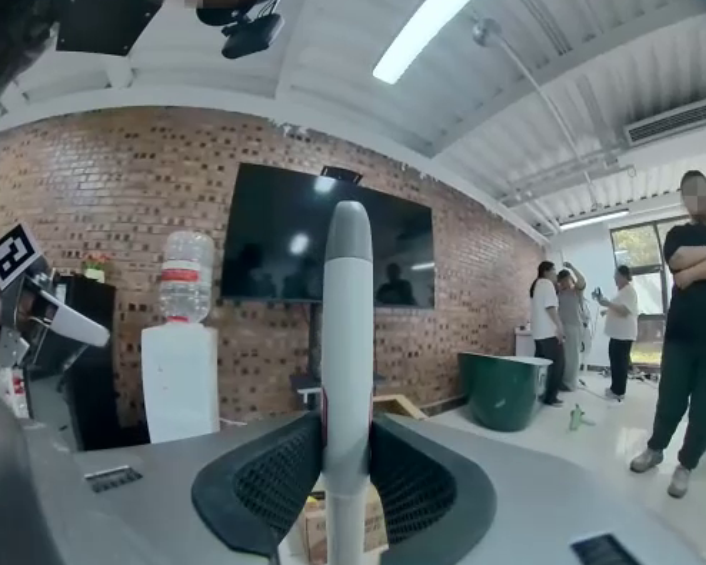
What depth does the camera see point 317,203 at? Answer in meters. 1.170 meters
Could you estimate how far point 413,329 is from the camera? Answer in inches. 74.8 inches
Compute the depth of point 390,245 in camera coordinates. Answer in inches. 52.9 inches
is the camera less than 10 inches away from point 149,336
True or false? false
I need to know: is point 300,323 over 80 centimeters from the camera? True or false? true
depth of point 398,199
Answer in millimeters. 1416 millimeters
